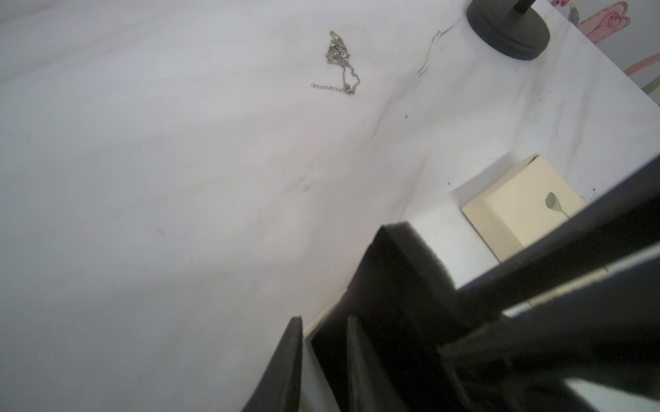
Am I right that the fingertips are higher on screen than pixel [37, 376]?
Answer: Yes.
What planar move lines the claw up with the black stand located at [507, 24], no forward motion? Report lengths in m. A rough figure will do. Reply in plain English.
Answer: Needs 0.23 m right and 0.14 m up to point at the black stand located at [507, 24].
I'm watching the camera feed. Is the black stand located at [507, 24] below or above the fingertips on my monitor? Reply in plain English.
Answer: The black stand located at [507, 24] appears above the fingertips in the image.
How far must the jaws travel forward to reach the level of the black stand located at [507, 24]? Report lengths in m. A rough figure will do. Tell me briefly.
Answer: Around 0.29 m to go.
